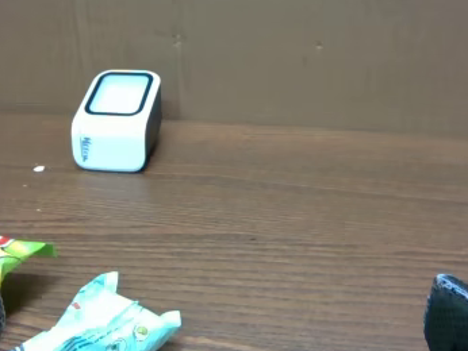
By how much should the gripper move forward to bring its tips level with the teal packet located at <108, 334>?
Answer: Approximately 0.117 metres.
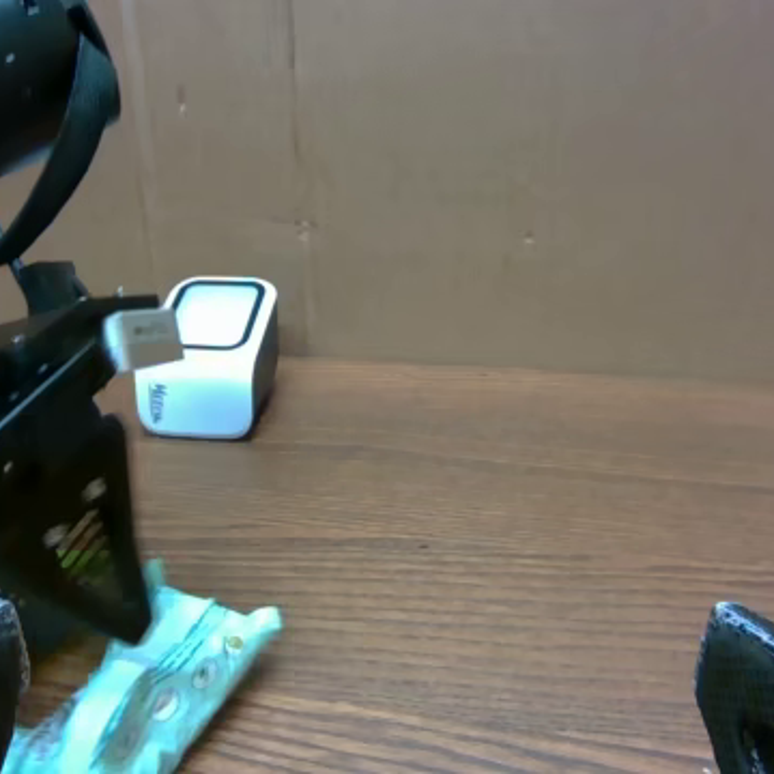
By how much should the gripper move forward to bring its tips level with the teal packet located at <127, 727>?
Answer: Approximately 0.097 metres.
